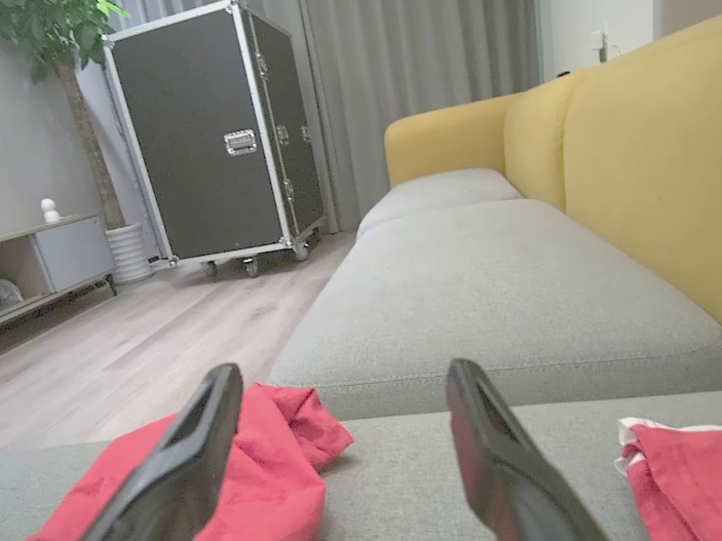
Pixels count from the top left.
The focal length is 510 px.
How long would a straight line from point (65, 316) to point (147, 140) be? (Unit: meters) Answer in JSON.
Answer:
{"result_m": 1.03}
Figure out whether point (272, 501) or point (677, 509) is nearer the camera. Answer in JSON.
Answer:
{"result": "point (677, 509)"}
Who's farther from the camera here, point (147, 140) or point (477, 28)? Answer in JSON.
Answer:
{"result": "point (477, 28)"}
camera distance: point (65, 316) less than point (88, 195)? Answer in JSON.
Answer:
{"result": true}
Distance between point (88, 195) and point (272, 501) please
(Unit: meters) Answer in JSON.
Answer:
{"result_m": 3.59}
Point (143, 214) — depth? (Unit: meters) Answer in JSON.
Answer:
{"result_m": 3.79}
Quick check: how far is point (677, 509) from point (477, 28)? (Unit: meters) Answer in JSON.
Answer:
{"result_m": 3.55}
